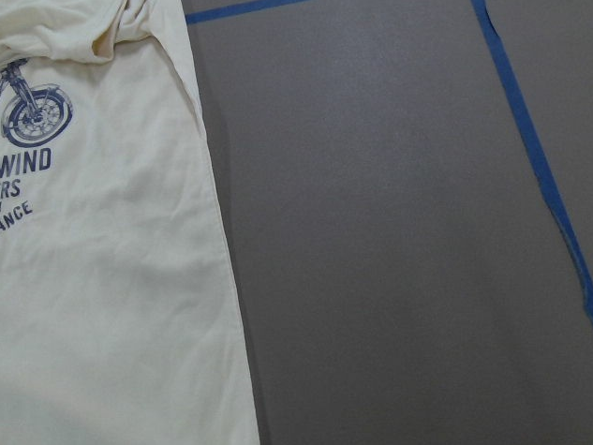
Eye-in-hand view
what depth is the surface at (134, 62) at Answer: 32.6 cm
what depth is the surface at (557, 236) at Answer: 24.9 cm
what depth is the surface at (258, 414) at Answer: 23.5 cm
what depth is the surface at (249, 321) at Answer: 25.3 cm
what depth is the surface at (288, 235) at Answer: 26.7 cm
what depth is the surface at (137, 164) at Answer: 29.5 cm
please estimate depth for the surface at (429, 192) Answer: 26.6 cm
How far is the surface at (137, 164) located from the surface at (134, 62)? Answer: 8.8 cm
